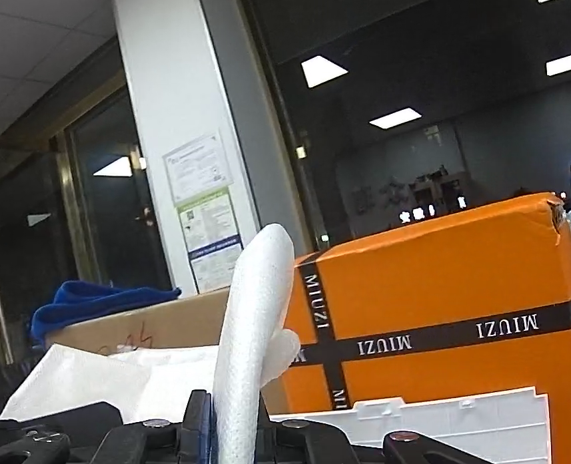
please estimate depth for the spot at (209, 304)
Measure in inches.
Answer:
17.8 in
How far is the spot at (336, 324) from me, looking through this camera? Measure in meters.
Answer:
0.302 m
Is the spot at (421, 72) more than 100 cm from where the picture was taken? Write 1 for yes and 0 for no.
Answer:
1
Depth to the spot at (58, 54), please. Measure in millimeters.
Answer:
2717 mm
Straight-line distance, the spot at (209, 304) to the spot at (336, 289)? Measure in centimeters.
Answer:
18.5 cm
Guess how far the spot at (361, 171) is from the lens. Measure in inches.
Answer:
132.7 in
